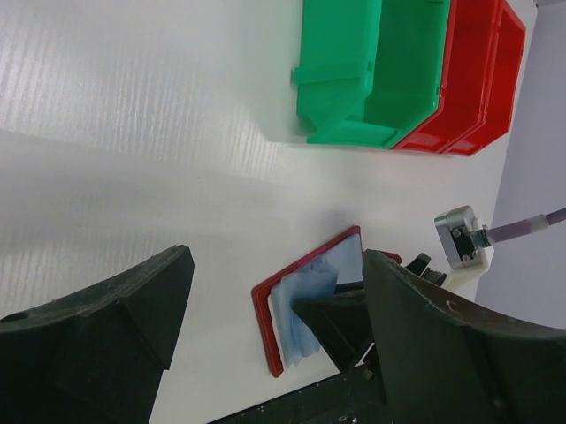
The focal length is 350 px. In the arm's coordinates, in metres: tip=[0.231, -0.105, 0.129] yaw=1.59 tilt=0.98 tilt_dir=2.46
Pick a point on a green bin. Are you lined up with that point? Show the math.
Green bin: pixel (368, 75)
Spot straight below the gripper: (157, 211)
Offset right in the picture ≈ 0.127 m
Offset up in the picture ≈ 0.095 m
Picture right, in the arm's axes = (cos(yaw), sin(yaw)) = (cos(1.59), sin(1.59)) = (-0.019, 1.000)
Picture up, in the arm's axes = (-sin(yaw), cos(yaw)) = (-1.000, -0.019)
Move = offset right × picture right + offset up × picture up = 0.127 × (-0.019, 1.000) + 0.095 × (-1.000, -0.019) = (-0.097, 0.125) m
Goal = tip + move = (0.231, -0.105) + (-0.097, 0.125) = (0.134, 0.020) m
Distance to move = √((-0.097)² + 0.125²) = 0.158 m
Lined up (within 0.02 m)? 0.158 ≥ 0.02, so no
